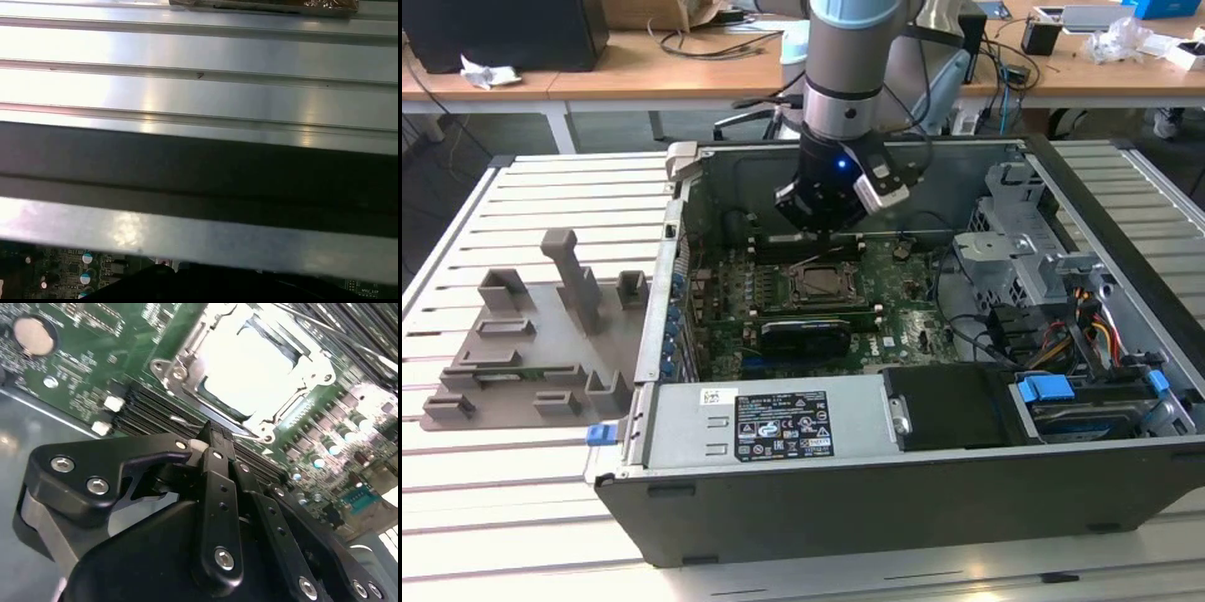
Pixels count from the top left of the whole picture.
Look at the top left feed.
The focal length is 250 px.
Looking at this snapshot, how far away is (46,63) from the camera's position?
8.99 inches

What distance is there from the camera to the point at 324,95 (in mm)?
217

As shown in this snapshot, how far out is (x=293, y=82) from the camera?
0.220 meters

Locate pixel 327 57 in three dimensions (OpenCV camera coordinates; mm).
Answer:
(115, -85, 217)

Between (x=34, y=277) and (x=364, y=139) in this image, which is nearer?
(x=34, y=277)

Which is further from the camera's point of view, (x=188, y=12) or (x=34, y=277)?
(x=188, y=12)

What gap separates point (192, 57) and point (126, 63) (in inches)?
2.41

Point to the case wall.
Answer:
[199,162]

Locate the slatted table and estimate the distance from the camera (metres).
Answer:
(199, 56), 0.225 metres

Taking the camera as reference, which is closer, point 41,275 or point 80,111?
point 41,275

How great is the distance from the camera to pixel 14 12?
0.231 m

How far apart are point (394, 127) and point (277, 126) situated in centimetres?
9.9

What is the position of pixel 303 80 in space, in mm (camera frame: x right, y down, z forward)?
(94, -65, 219)

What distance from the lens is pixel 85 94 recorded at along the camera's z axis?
22.7cm

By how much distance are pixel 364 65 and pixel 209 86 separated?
0.137 meters

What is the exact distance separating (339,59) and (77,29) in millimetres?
241

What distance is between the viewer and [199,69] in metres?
0.225

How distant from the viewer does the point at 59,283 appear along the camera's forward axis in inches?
7.53

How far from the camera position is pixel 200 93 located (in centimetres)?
22.4
